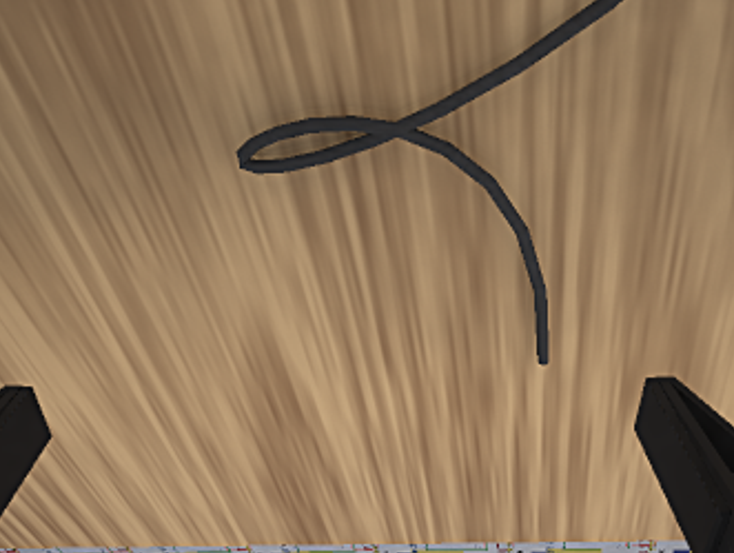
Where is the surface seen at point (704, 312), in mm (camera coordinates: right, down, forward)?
(111, 12, 195)

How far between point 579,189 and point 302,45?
8.8 cm

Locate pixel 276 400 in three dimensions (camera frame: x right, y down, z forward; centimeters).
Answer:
(-3.6, 4.9, 24.5)

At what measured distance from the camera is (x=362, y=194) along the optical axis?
0.583 ft

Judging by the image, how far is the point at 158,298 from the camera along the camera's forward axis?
0.214m

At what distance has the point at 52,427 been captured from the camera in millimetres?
270

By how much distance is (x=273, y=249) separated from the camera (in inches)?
7.67

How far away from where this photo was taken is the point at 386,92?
0.156 m

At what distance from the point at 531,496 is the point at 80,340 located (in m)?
0.200

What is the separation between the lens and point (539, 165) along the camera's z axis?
166mm

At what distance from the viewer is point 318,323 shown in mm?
214

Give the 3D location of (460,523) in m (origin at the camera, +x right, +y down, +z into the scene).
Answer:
(0.045, 0.116, 0.292)

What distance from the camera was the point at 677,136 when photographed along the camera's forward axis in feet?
0.513

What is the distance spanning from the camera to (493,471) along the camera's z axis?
0.863 ft
